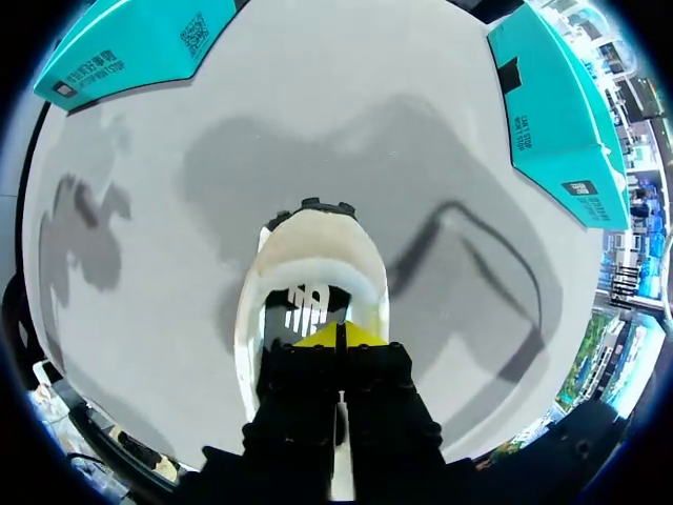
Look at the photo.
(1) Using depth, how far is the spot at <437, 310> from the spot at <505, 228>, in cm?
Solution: 13.3 centimetres
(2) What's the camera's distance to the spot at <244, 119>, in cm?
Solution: 16.8 centimetres
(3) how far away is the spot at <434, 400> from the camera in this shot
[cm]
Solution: 21.7 centimetres
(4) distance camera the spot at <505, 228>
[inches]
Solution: 8.6 inches
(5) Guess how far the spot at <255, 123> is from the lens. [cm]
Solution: 17.0 centimetres
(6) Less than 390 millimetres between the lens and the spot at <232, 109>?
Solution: yes
